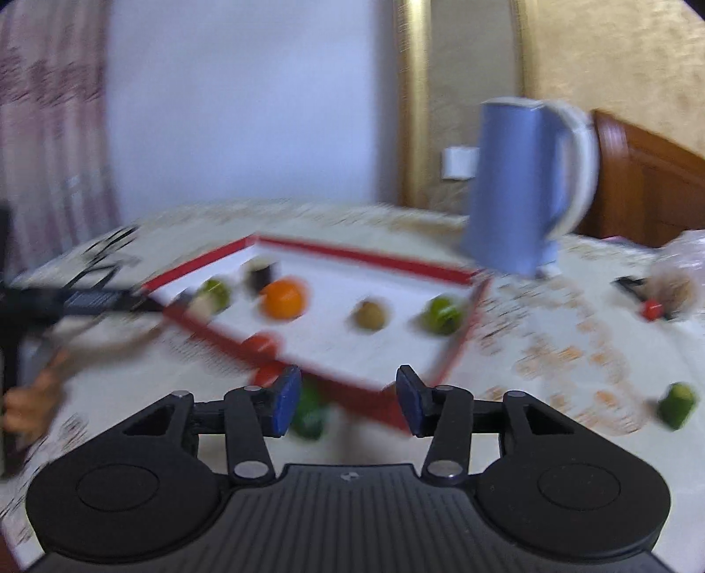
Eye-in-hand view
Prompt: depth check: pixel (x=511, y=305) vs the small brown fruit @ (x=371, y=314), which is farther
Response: Pixel (x=511, y=305)

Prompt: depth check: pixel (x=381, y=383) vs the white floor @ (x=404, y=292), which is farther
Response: The white floor @ (x=404, y=292)

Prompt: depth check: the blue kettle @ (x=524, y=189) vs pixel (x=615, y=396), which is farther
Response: The blue kettle @ (x=524, y=189)

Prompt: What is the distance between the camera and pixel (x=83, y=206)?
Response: 102.0 cm

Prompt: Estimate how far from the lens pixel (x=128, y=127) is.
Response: 100.2 cm

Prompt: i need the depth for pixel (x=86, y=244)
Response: 60.8 cm

